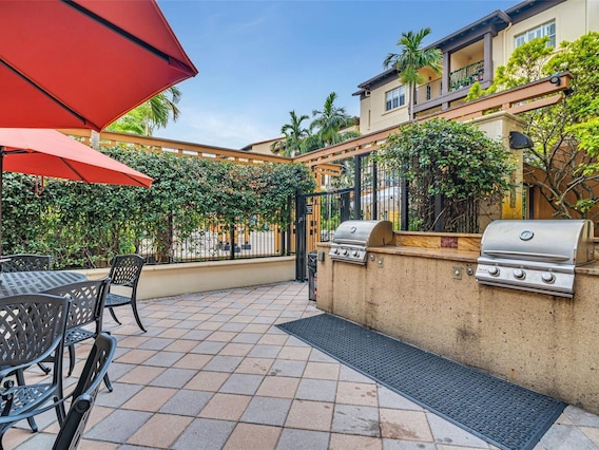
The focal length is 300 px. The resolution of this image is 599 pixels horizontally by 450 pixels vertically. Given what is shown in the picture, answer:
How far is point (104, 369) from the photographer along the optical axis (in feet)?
3.36

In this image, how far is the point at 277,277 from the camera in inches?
276

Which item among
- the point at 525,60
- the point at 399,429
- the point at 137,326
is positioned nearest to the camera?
the point at 399,429

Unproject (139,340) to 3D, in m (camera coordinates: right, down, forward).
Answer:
(-1.92, 1.39, 3.68)

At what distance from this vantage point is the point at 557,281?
7.65 feet

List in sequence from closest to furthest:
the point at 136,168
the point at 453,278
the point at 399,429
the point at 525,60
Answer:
the point at 399,429 → the point at 453,278 → the point at 136,168 → the point at 525,60

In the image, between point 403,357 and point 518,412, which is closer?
point 518,412

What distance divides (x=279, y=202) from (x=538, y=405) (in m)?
5.56

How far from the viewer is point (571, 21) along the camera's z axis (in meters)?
11.3

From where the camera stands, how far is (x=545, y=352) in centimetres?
243

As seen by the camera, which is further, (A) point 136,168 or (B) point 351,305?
(A) point 136,168

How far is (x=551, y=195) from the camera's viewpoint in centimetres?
847

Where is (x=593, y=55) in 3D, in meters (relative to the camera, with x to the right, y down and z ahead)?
(6.46, -3.72, 6.65)

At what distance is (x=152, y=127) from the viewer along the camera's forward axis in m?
10.5

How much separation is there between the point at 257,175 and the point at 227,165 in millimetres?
706

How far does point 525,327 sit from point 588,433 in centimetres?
74

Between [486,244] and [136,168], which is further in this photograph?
[136,168]

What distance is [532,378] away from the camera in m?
2.52

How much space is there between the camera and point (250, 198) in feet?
21.7

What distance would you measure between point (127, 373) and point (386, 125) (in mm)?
18430

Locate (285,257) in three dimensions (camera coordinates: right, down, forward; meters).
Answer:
(-0.33, 0.76, 7.20)

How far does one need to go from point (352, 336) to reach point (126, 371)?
2460mm

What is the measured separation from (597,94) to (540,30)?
27.7 feet
